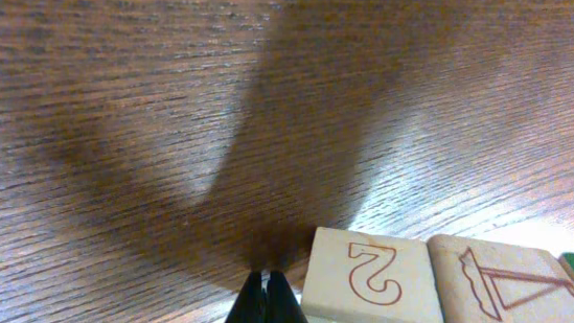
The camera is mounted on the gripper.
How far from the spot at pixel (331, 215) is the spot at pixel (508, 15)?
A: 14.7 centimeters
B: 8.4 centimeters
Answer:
B
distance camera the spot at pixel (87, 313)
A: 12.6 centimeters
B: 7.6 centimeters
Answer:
B
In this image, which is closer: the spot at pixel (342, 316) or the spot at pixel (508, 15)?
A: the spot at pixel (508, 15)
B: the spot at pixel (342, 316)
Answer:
B
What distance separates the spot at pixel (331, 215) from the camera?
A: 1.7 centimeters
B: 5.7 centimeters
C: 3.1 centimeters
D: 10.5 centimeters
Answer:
D
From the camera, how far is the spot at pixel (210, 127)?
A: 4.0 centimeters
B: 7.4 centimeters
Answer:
B
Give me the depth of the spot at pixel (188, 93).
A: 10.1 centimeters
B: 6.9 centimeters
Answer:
B
